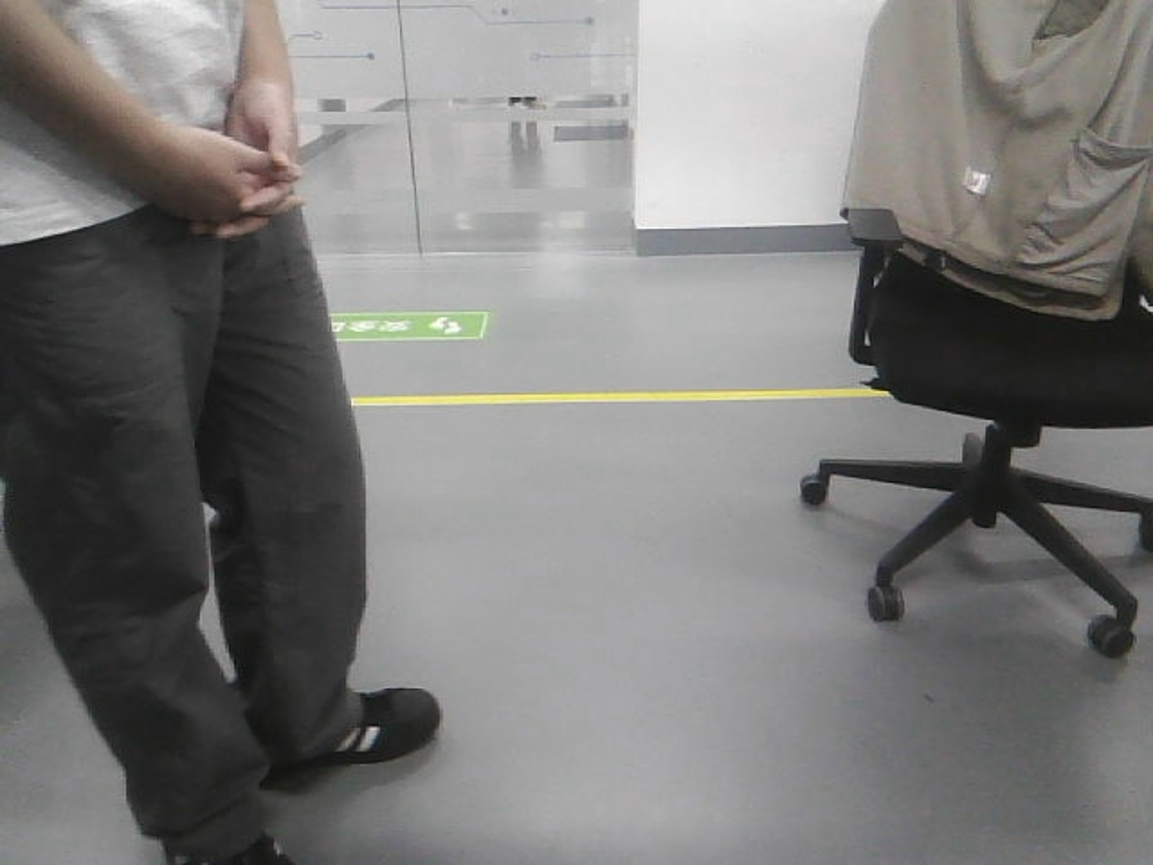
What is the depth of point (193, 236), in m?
0.805
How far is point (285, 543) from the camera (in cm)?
100.4
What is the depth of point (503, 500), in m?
1.935
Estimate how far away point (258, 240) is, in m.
0.883
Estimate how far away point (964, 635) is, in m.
1.467
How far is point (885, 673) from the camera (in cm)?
140.8
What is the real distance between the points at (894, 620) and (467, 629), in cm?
72.4
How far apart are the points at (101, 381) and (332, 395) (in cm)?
24.9
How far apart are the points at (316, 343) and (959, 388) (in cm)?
92.3
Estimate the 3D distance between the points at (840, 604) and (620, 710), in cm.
47.1
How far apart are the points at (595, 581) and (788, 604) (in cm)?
34.7
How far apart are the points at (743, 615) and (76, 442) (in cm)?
110.0
